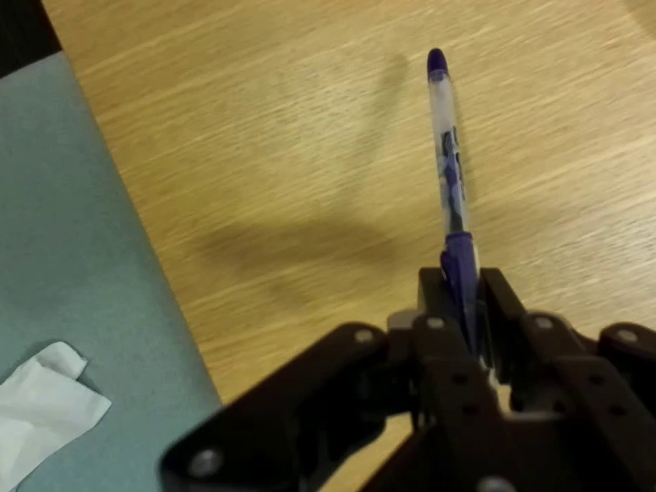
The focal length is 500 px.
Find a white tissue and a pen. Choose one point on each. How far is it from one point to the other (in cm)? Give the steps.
White tissue: pixel (43, 408), depth ≈ 54.4 cm
Pen: pixel (459, 262), depth ≈ 15.4 cm
Offset across the image ≈ 41.6 cm
Depth offset = 54.4 − 15.4 = 39.0 cm
Distance = √(offset across the image² + depth offset²) = √(41.6² + 39.0²) = 57.0 cm
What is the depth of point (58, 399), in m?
0.542
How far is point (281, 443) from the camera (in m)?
0.087
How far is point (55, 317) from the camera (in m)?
0.536
